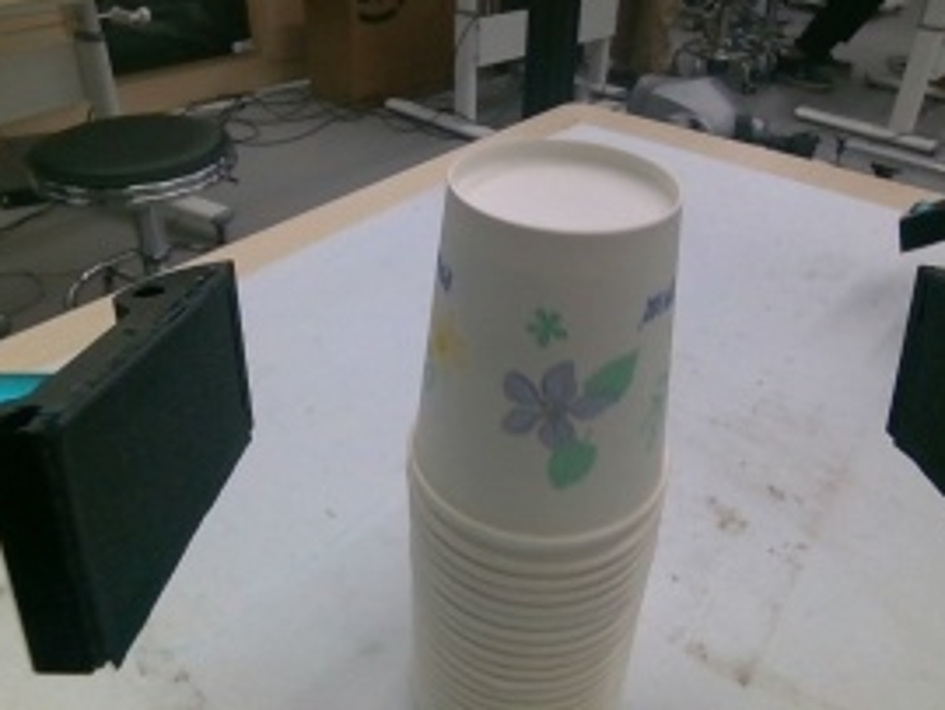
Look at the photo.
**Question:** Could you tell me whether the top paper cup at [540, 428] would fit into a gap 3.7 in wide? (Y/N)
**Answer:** Y

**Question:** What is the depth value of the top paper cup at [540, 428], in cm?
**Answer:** 17 cm

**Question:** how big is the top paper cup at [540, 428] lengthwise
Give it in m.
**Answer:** 0.10 m

